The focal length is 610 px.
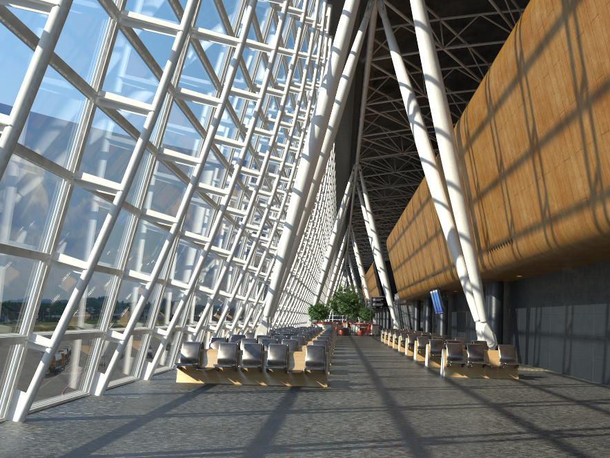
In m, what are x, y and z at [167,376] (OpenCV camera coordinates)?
(-3.21, 3.43, 13.84)

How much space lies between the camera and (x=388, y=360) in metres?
21.1

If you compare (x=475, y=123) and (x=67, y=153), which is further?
(x=475, y=123)

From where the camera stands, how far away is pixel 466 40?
1433 inches

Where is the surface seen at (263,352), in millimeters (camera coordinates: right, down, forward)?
(-892, 2676, 12994)

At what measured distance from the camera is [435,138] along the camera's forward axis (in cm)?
5206

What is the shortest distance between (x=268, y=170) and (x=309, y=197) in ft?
5.88

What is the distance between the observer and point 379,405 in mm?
9994

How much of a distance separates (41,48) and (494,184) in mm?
14055

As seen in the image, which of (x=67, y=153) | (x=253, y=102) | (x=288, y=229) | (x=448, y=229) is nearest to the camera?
(x=67, y=153)

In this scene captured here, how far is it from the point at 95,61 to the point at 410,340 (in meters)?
19.1

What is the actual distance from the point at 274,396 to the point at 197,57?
21.7ft

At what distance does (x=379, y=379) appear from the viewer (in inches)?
568

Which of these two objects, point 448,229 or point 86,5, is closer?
point 86,5

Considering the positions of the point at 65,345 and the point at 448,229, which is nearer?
the point at 65,345

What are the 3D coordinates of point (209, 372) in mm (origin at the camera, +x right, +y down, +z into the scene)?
(-2061, 3084, 12834)

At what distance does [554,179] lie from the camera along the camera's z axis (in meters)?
13.0

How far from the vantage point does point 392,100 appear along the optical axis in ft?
128

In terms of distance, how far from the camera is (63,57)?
7451 millimetres

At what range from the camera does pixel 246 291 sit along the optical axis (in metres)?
24.8

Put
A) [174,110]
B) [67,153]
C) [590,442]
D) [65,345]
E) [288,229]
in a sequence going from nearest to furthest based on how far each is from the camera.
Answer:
[590,442], [67,153], [65,345], [174,110], [288,229]

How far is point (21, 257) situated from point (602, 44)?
924 cm

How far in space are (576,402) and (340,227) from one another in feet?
151
